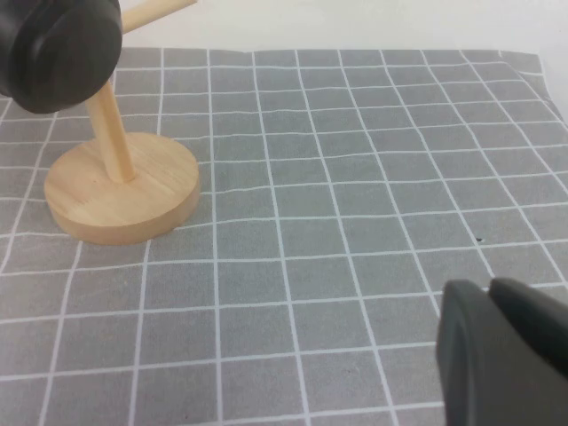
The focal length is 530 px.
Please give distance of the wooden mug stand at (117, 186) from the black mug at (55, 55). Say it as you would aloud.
seven inches
